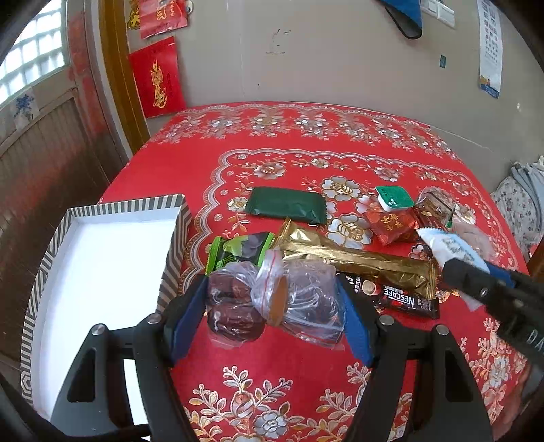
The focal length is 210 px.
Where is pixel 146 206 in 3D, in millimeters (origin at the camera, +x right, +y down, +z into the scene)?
(-149, -22, 222)

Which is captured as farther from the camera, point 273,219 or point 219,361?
point 273,219

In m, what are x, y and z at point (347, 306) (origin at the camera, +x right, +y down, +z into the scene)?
(0.037, 0.038, 0.088)

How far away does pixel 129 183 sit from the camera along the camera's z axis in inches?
12.00

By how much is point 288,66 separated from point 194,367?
0.668 meters

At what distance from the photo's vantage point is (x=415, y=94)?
0.465 meters

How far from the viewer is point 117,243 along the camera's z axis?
21.6cm

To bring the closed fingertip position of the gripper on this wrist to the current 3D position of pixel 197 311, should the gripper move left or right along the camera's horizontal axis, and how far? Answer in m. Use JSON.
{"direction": "left", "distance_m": 0.034}

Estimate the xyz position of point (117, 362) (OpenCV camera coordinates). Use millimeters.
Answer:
(-62, 56, 54)

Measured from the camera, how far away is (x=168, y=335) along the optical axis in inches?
2.54

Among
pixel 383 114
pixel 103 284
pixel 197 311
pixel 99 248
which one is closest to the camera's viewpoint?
pixel 197 311

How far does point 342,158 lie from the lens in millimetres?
335

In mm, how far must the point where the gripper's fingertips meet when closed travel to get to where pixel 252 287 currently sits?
37

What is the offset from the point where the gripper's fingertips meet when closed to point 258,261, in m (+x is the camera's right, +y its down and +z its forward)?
(-0.010, -0.003, 0.050)

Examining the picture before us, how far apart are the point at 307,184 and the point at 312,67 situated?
435 millimetres

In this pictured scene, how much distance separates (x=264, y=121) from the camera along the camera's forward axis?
1.431 ft

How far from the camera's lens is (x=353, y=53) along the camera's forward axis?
414 mm

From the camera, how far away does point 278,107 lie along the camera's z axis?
50.3 cm

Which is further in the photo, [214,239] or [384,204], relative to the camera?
[384,204]

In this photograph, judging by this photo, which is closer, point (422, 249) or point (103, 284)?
point (103, 284)

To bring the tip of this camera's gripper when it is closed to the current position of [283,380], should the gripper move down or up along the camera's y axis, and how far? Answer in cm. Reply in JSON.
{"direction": "down", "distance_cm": 9.1}

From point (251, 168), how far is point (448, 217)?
0.311m

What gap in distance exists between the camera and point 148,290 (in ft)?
0.595

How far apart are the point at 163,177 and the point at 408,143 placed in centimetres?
52.9

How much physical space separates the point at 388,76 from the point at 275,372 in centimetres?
74.7

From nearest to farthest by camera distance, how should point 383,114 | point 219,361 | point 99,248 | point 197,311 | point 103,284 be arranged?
point 197,311 < point 219,361 < point 103,284 < point 99,248 < point 383,114

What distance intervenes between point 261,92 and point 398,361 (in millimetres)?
656
